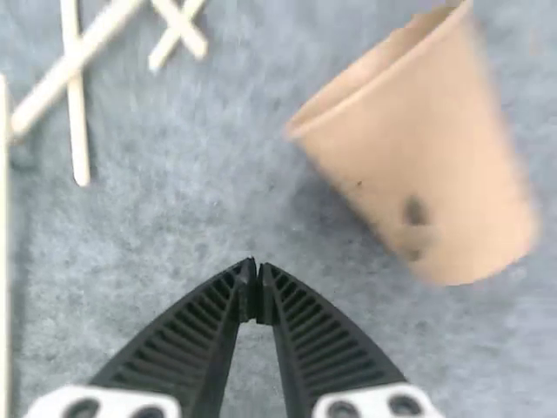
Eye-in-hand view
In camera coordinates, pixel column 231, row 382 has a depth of 0.19 metres.
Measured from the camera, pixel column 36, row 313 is 0.17 metres away.
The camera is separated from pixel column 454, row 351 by 0.21 metres.
